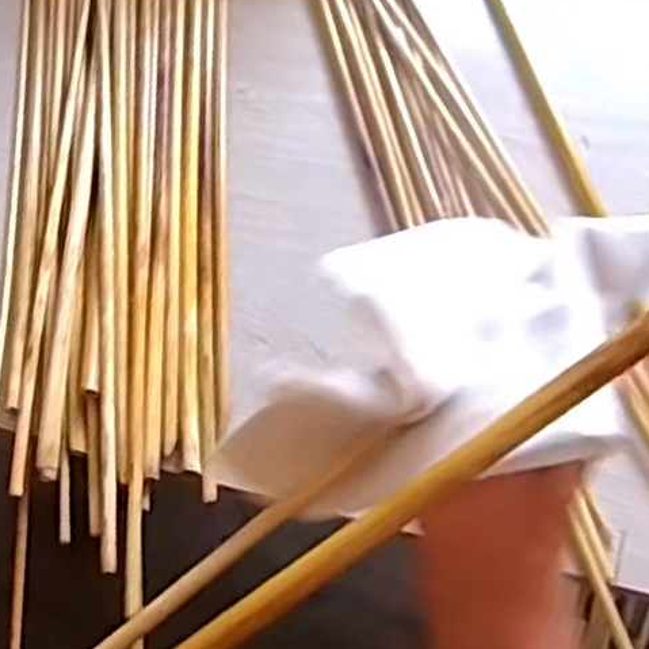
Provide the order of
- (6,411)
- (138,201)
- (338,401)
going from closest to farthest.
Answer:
(338,401), (6,411), (138,201)

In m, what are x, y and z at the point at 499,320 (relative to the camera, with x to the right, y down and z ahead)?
(0.064, -0.001, 0.371)

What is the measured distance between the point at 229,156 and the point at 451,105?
0.157 meters

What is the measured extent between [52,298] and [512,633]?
349mm

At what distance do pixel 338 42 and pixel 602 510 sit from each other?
0.358 meters

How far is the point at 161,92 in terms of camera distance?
0.647m

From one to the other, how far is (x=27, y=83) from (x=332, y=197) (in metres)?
0.229

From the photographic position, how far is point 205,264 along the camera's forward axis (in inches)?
23.68

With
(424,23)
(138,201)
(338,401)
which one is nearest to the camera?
(338,401)

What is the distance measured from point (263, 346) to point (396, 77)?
221mm

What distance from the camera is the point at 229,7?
68.9 centimetres

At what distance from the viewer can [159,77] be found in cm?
65.1

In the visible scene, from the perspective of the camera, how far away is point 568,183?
2.140ft

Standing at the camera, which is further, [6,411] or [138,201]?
[138,201]

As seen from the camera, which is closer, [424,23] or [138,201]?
[138,201]

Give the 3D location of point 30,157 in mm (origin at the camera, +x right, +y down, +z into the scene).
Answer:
(-199, -113, 621)

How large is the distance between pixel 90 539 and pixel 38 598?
0.142 ft

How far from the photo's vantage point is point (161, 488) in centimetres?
53.6

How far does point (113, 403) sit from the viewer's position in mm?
546

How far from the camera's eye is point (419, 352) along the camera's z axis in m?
0.358

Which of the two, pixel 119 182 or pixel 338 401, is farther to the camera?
pixel 119 182

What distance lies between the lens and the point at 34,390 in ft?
1.801

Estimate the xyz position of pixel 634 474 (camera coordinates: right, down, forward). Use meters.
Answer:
(0.173, 0.086, 0.574)
